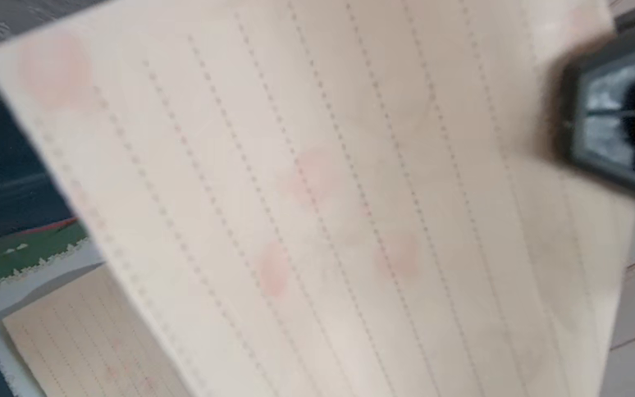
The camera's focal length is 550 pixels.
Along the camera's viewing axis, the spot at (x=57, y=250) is 11 inches out.
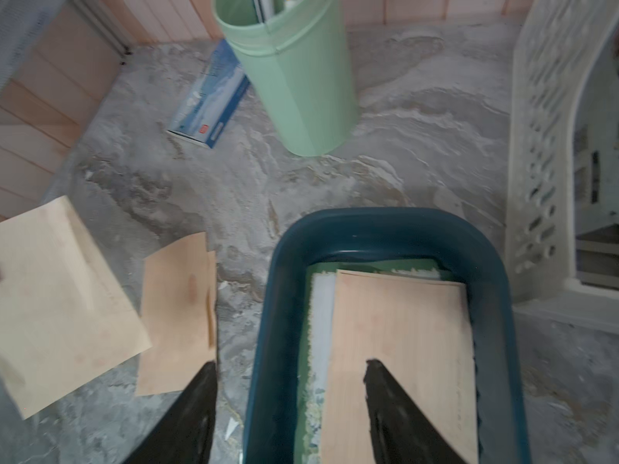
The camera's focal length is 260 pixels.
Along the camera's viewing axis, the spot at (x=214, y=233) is 13 inches out.
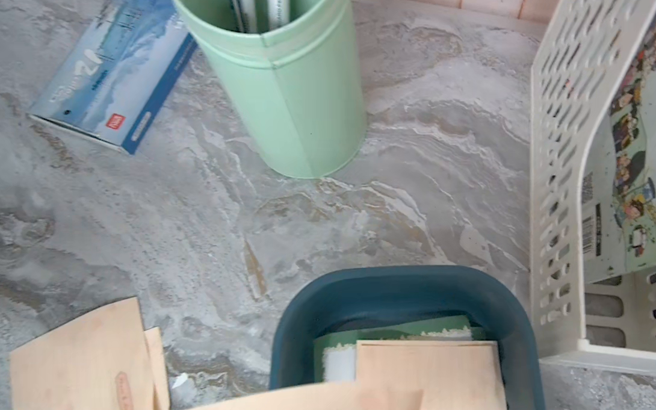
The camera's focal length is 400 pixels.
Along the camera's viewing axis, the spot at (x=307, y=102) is 11 inches out.
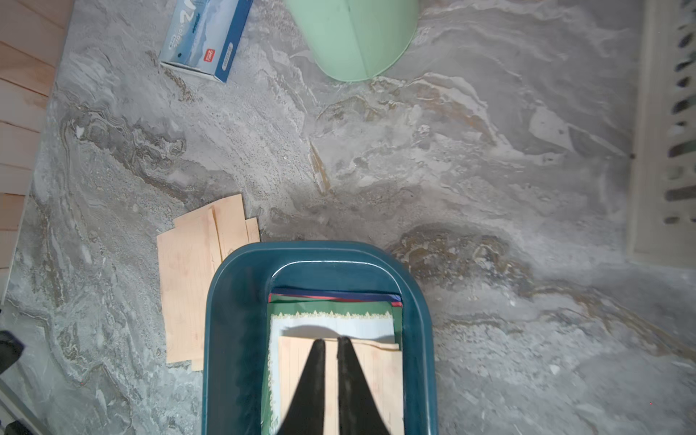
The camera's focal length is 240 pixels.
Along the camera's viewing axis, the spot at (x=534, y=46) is 7 inches out.
